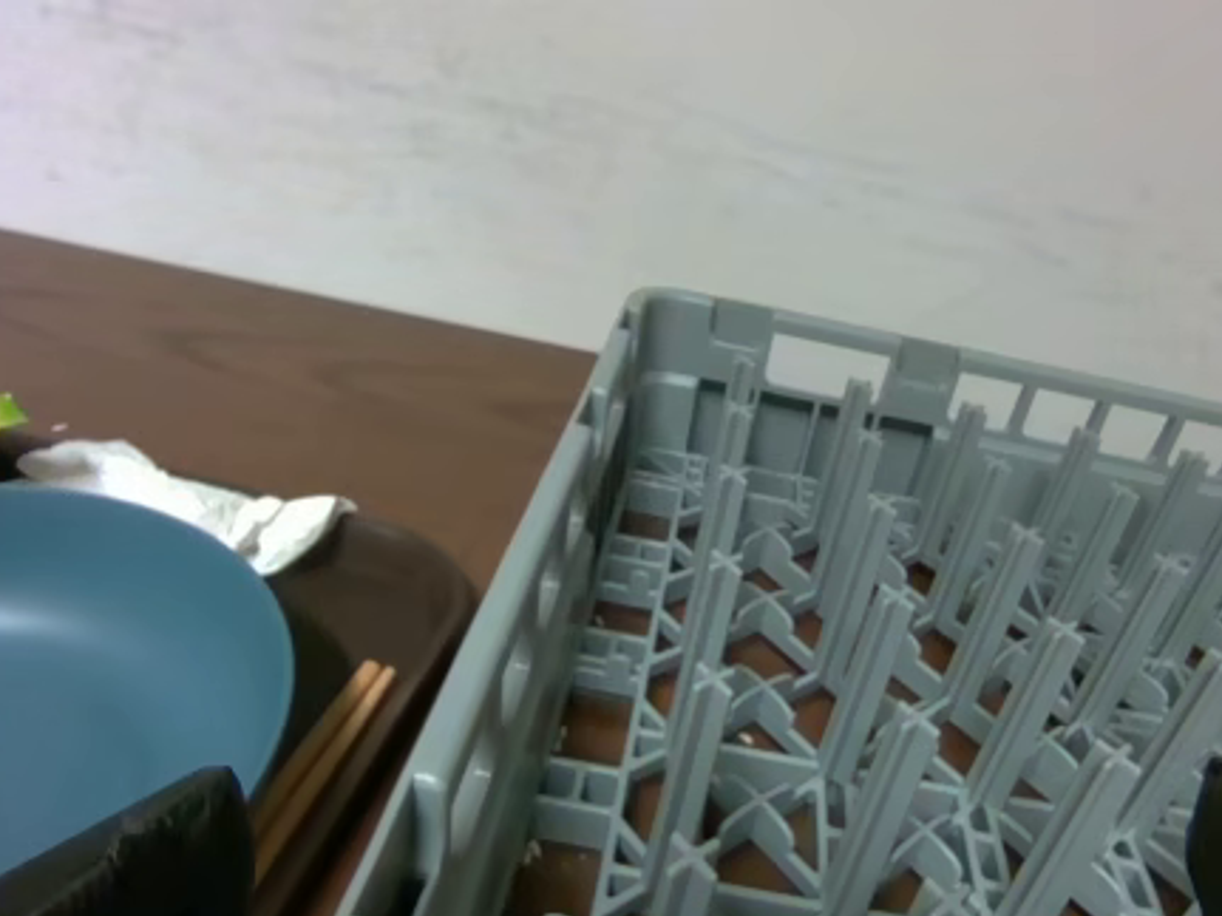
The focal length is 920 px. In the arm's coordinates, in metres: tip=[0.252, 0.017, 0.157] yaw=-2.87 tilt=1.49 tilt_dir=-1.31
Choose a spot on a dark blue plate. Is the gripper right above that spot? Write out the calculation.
Dark blue plate: pixel (60, 639)
Going straight down, the gripper lands: below the image
Offset right in the image ≈ -0.198 m
Offset up in the image ≈ 0.172 m
Image right, in the arm's axes = (cos(yaw), sin(yaw)) = (cos(-2.87), sin(-2.87)) = (-0.963, -0.268)
Image up, in the arm's axes = (-sin(yaw), cos(yaw)) = (0.268, -0.963)
Move = offset right * image right + offset up * image up = -0.198 * (-0.963, -0.268) + 0.172 * (0.268, -0.963) = (0.237, -0.113) m
New position = tip + move = (0.252, 0.017) + (0.237, -0.113) = (0.489, -0.096) m
Length of the move = sqrt(0.237^2 + (-0.113)^2) = 0.263 m
Lined up (within 0.02 m)? 0.263 >= 0.02, so no
